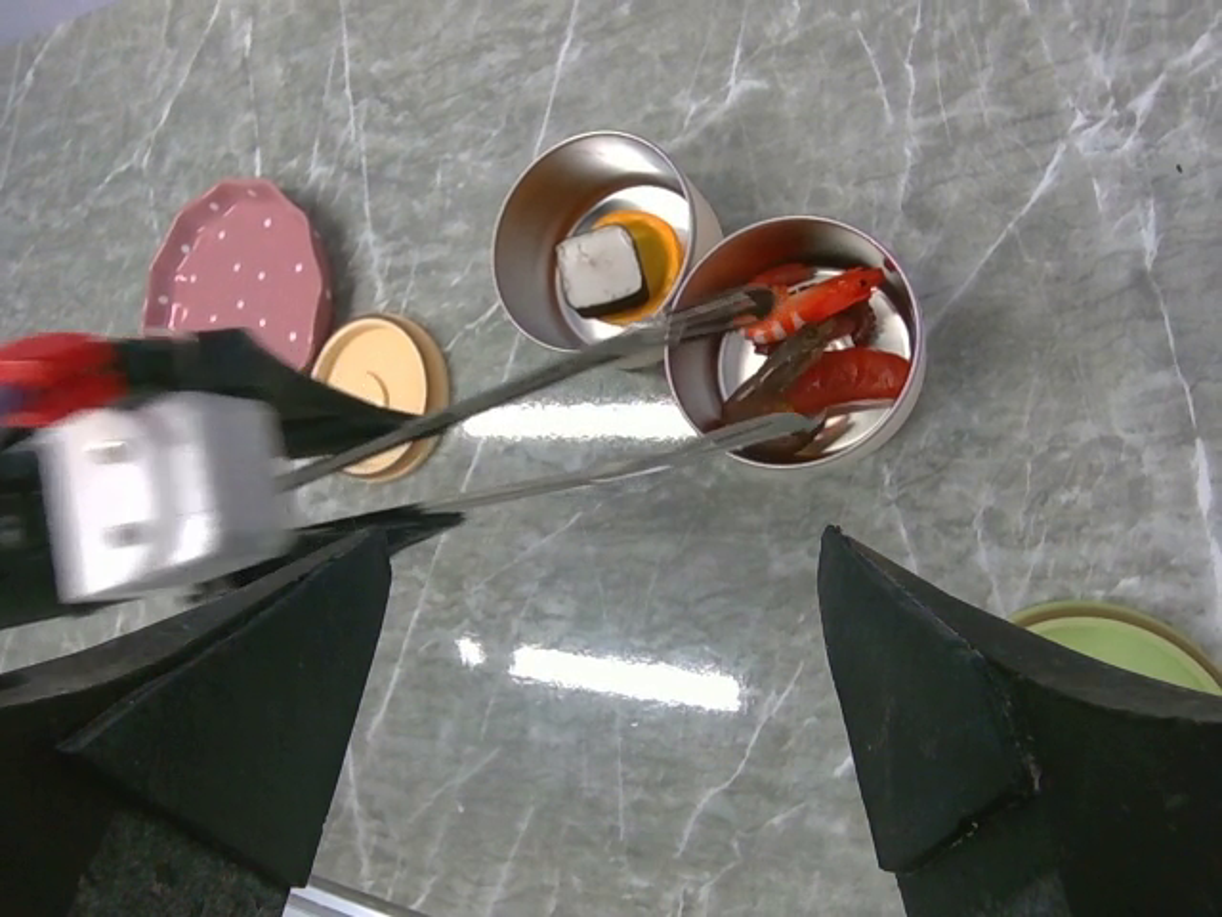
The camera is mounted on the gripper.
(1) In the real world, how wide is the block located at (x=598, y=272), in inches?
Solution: 2 in.
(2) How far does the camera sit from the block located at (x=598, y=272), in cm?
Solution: 39 cm.
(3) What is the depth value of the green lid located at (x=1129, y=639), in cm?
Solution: 32 cm.
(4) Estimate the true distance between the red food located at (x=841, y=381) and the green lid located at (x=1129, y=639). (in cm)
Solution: 17 cm.
